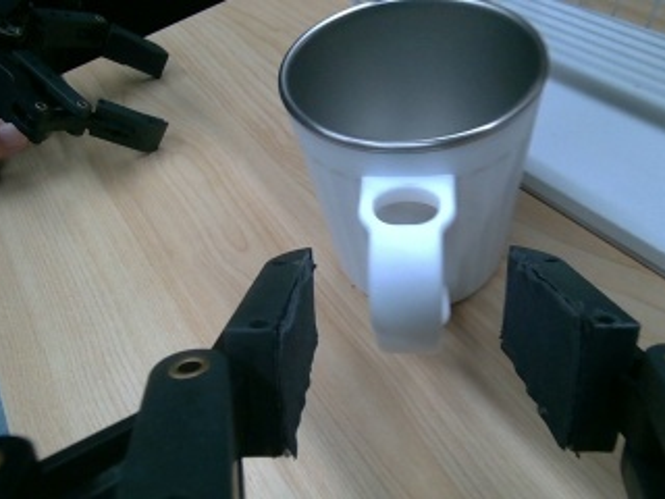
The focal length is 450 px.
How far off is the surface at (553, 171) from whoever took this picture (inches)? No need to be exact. The camera is 9 in from the surface at (553, 171).
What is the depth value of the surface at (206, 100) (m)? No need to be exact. Estimated at 0.33 m.
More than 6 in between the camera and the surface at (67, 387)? Yes
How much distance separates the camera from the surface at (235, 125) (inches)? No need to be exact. It's roughly 12 in from the lens.
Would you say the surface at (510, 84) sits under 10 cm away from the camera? No
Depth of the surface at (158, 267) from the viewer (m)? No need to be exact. Estimated at 0.25 m.
